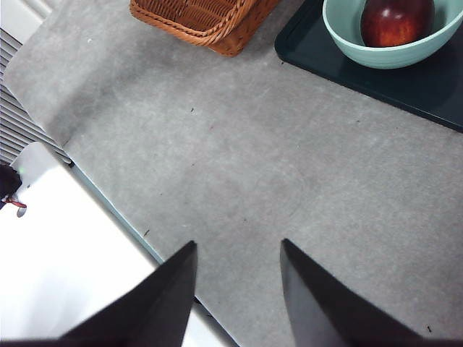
Measured against the dark tray located at x=427, y=88, does the teal bowl located at x=341, y=14 sit left or right in the frame? Return JSON. -> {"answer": "left"}
do the fingertips overshoot the dark tray located at x=427, y=88 when the gripper goes 0.1 meters forward? Return JSON. -> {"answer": false}
Say whether the dark tray located at x=427, y=88 appears up or down from the teal bowl located at x=341, y=14 in the image. Return JSON. -> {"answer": "down"}
